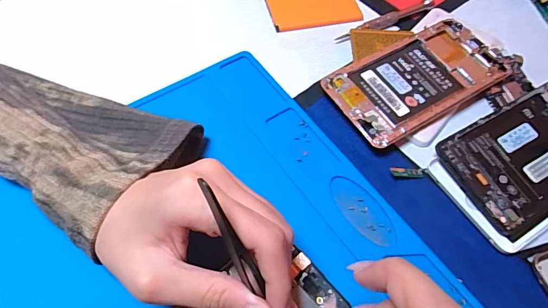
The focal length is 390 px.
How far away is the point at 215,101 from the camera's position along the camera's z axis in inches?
11.80

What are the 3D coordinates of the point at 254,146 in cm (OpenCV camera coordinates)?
(-1.4, -0.6, 28.3)

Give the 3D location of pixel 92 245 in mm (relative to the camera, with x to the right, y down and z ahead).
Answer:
(-91, 46, 197)

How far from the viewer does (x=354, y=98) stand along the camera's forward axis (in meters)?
0.29

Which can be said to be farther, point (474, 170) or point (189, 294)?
point (474, 170)

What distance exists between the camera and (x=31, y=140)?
0.22 m

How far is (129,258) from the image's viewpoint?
0.18 meters

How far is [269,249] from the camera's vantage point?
0.539ft

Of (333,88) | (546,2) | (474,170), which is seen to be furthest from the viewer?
(546,2)

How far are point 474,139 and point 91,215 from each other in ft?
0.82

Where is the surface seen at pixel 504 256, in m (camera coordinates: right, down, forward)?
(0.145, 0.064, 0.246)

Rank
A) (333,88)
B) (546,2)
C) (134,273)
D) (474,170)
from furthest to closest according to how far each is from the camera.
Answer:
(546,2) > (333,88) > (474,170) > (134,273)

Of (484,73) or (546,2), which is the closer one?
(484,73)

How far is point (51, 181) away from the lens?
0.21 metres

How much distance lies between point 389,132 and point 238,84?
120 millimetres

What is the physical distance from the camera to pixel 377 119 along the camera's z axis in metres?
0.28

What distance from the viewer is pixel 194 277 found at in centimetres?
17.7

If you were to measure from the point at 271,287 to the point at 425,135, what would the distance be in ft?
0.58

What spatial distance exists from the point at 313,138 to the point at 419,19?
0.17 m

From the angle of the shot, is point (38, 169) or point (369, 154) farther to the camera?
point (369, 154)

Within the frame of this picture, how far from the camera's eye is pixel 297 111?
29.6 centimetres

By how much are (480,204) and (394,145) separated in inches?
2.67

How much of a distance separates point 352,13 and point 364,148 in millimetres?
144
